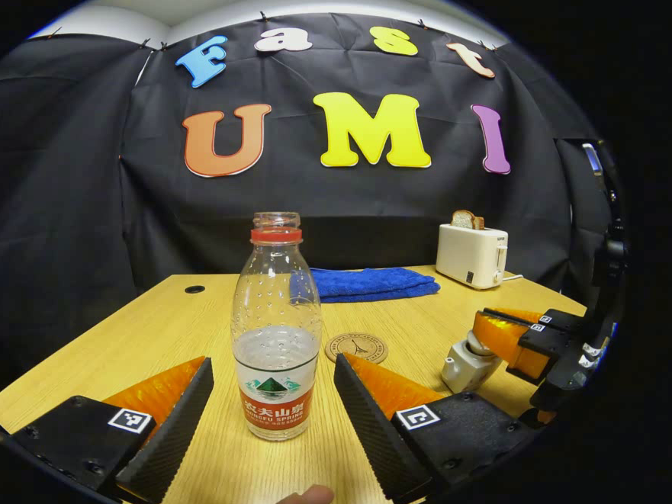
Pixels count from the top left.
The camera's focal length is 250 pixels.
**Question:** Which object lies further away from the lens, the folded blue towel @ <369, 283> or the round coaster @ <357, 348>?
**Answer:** The folded blue towel.

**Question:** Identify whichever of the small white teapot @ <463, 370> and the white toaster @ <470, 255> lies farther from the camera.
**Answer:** The white toaster.

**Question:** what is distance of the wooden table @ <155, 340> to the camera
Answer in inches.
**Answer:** Around 10.4 inches.

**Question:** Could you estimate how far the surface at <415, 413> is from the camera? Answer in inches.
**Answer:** Around 2.9 inches.

